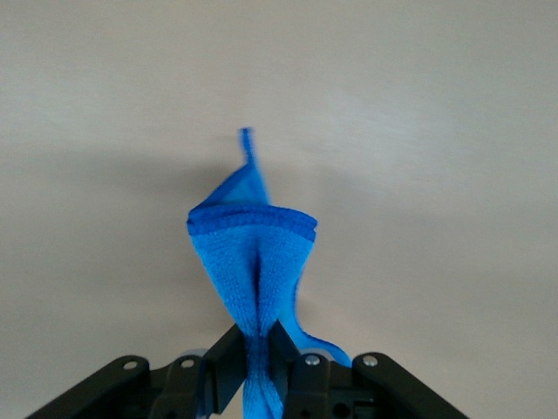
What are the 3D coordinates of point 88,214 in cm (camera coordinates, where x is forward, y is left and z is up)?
(34.1, 19.6, -0.3)

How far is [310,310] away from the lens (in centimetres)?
34.9

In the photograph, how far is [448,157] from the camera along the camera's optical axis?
12.46 inches

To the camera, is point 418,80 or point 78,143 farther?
point 78,143

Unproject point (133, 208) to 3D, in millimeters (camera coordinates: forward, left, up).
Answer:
(339, 148, 3)

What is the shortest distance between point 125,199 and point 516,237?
0.387 metres

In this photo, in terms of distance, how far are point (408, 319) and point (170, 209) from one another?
0.876 feet

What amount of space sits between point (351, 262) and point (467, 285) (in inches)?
4.67

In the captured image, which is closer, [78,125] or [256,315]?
[256,315]

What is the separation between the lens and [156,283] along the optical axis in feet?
1.152

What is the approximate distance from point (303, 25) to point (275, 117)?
0.278 feet

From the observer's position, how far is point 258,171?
0.328 m

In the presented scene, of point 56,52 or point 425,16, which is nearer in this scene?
point 425,16

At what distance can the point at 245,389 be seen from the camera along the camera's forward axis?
4.30 inches

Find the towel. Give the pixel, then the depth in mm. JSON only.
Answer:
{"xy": [252, 250], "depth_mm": 142}

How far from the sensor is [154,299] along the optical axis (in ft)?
1.162

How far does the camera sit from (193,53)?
0.313 meters

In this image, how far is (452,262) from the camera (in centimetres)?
33.2
